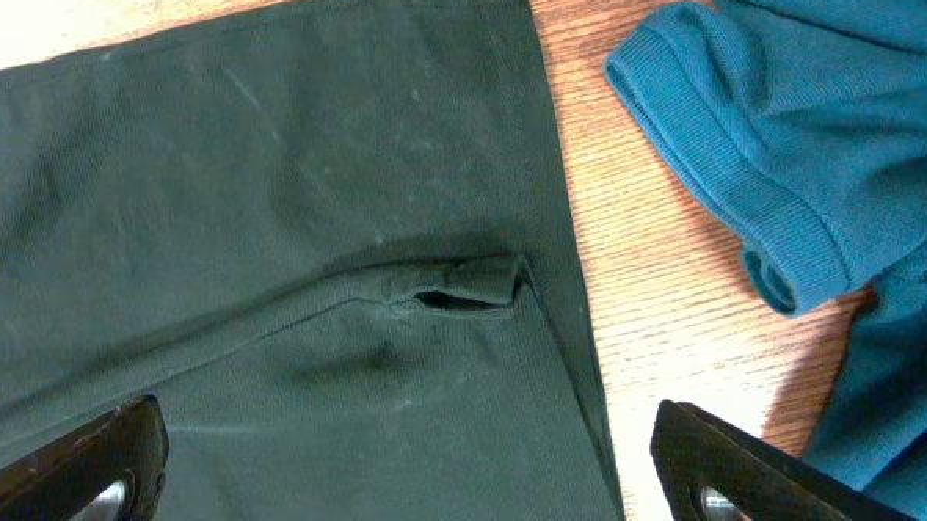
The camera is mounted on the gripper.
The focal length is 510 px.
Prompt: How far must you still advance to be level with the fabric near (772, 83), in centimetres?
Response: 11.3 centimetres.

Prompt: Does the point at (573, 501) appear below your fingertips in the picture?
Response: Yes.

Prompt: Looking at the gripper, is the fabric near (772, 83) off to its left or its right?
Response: Right.

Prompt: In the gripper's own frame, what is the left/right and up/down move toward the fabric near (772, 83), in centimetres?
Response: 12.3 centimetres right, 4.6 centimetres up.

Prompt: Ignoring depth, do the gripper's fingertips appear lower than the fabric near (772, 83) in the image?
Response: Yes.

